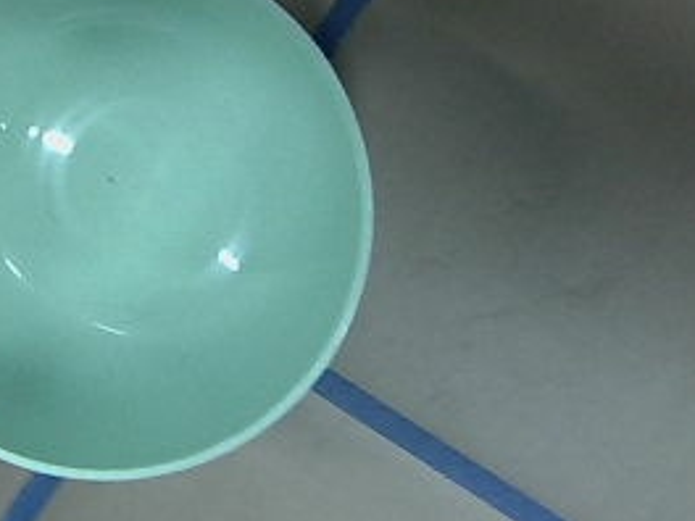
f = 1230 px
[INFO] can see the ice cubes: false
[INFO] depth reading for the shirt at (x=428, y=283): no shirt in this image
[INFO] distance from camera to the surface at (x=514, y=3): 15.1 in
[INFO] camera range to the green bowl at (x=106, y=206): 14.9 in
